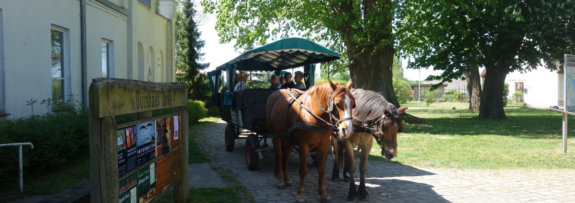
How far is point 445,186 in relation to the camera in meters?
6.44

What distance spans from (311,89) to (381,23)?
10663 mm

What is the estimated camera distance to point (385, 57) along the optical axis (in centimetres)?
1644

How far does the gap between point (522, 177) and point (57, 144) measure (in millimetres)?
7728

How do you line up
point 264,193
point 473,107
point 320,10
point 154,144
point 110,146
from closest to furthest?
point 110,146 < point 154,144 < point 264,193 < point 320,10 < point 473,107

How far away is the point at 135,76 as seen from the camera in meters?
12.6

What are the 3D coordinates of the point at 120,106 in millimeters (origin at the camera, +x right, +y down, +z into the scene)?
(-1323, 38, 3125)

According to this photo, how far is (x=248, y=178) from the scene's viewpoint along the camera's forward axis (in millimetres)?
6949

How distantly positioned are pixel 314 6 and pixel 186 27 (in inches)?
505

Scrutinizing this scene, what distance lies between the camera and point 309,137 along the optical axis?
17.3 feet

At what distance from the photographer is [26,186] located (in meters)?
4.98

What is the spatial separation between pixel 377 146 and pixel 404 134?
9.30 ft

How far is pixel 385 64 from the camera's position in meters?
16.4

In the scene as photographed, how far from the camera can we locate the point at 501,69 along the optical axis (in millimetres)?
19391

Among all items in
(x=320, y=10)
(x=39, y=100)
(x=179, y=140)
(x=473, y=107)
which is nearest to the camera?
(x=179, y=140)

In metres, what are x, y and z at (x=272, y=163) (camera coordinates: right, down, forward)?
(-0.33, 1.33, 8.52)

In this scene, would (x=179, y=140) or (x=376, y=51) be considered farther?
(x=376, y=51)

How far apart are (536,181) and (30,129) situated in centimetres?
795

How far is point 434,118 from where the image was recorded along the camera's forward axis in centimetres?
2130

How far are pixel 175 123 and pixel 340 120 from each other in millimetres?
1958

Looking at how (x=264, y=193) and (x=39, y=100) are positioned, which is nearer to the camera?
(x=264, y=193)

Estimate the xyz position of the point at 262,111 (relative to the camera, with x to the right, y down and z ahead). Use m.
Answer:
(-0.48, 0.19, 7.62)

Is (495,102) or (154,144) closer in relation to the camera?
(154,144)
